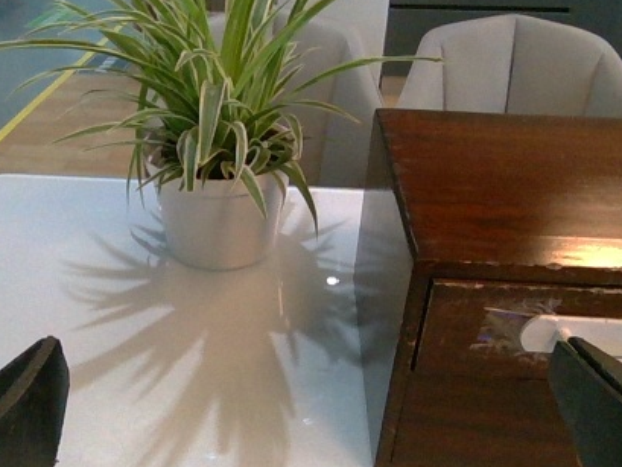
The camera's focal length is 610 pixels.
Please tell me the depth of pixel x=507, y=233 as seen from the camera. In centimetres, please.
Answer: 41.0 centimetres.
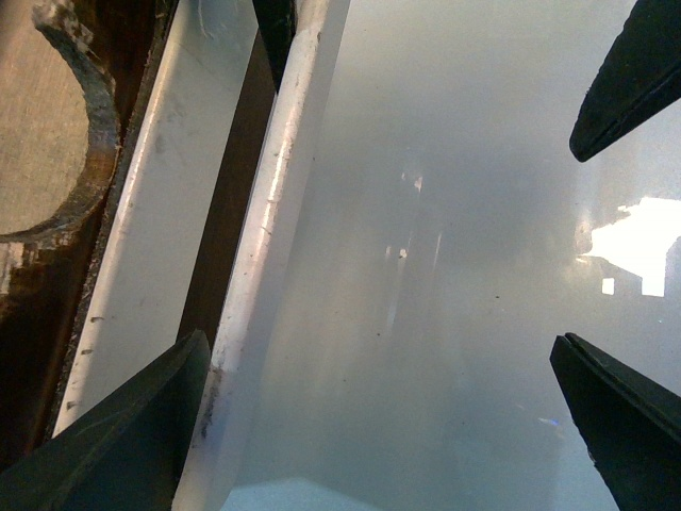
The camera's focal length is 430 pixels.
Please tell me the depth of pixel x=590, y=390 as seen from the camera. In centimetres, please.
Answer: 8.9 centimetres.
